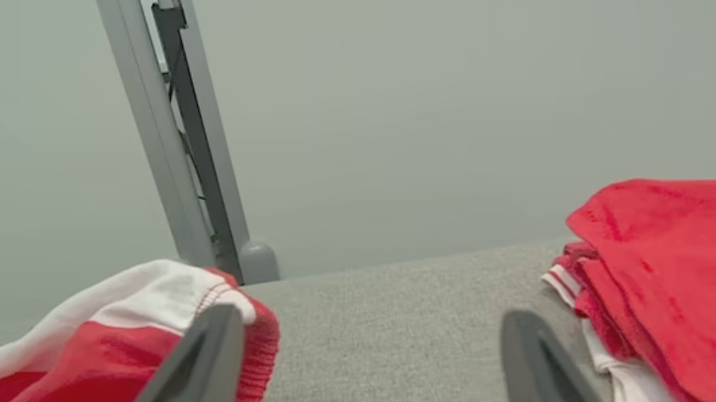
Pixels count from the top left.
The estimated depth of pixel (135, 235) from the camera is 736 mm.
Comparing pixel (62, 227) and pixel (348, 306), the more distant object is pixel (62, 227).
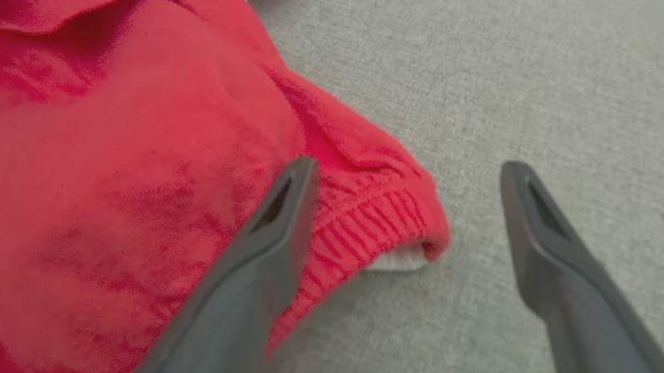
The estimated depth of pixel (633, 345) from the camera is 60 mm.
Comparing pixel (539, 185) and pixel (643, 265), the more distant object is pixel (643, 265).
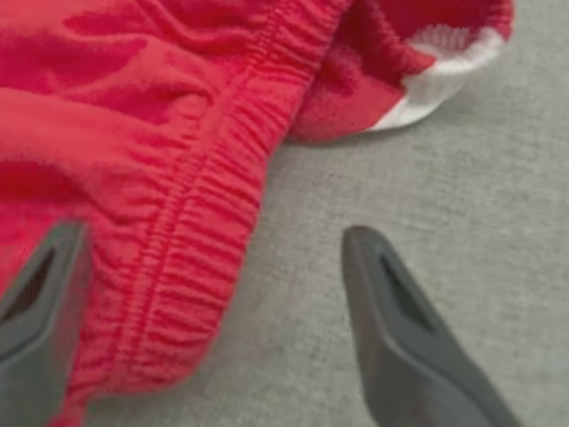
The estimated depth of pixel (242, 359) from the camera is 126 mm.
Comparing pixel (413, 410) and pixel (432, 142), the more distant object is pixel (432, 142).
